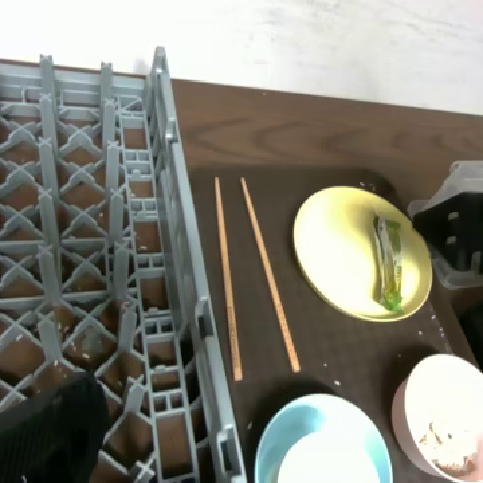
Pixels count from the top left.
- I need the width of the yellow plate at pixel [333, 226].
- 18.5 cm.
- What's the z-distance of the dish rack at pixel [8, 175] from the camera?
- 41.5 cm.
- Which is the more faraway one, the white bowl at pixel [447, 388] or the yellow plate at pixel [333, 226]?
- The yellow plate.
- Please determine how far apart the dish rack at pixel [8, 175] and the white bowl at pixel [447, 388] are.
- 49.0 cm.
